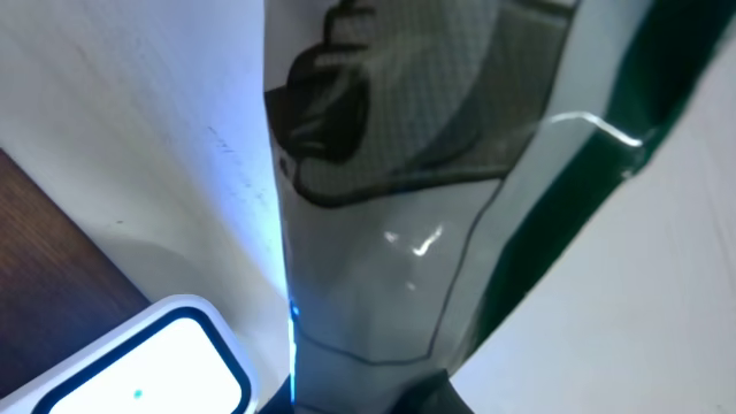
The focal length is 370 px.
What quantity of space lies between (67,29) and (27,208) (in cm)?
12.8

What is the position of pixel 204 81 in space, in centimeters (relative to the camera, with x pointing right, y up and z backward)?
(-7.8, 6.0, -18.0)

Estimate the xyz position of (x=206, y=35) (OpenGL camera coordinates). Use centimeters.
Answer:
(-7.2, 7.8, -16.9)

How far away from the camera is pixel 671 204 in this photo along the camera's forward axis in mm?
154

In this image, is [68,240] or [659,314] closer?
[659,314]

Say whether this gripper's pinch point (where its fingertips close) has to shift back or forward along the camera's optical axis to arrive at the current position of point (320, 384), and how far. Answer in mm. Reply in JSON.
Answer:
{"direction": "back", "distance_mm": 33}

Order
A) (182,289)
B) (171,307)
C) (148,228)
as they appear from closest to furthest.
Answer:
(171,307), (148,228), (182,289)

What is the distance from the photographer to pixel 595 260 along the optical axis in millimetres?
173

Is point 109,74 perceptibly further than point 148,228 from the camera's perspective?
No

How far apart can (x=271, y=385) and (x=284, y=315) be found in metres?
0.080

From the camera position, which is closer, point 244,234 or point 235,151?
point 235,151

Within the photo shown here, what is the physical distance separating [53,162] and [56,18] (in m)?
0.091

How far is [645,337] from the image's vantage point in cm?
18.4

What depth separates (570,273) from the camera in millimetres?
178

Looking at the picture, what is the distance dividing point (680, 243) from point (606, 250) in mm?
28

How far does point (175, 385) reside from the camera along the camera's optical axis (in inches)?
7.81

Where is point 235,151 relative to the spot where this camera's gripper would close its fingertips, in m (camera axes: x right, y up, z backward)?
(-0.068, 0.063, -0.101)

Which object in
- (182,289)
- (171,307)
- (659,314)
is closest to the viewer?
(659,314)

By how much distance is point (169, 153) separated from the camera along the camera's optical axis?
205 mm

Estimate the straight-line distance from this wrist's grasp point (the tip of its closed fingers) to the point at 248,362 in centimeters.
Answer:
16.6

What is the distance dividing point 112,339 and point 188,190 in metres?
0.085

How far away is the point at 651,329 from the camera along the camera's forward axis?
181mm

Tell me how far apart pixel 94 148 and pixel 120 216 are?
4.6cm

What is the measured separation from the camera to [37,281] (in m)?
0.231

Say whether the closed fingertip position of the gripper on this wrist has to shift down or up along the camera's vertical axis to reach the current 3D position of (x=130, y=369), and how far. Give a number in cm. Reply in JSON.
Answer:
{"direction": "down", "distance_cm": 4.8}

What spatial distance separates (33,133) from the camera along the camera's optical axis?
0.729ft

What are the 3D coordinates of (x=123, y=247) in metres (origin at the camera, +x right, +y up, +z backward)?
(-0.164, -0.029, -0.253)
